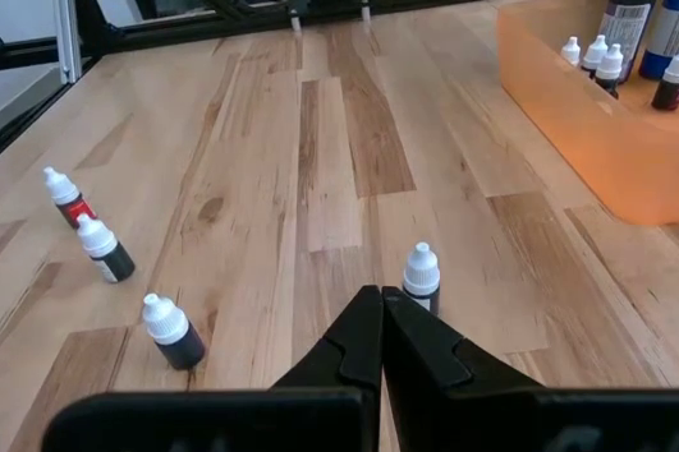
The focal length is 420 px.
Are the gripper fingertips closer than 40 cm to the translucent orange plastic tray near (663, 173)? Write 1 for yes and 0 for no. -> 1
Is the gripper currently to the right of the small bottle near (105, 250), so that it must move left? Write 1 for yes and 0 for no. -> 1
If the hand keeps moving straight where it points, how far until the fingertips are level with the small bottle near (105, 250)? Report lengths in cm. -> 14
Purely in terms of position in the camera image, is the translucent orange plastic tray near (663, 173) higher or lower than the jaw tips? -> higher
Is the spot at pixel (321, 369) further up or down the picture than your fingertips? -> down
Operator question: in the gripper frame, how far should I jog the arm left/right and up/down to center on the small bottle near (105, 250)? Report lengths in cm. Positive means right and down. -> [-15, 4]
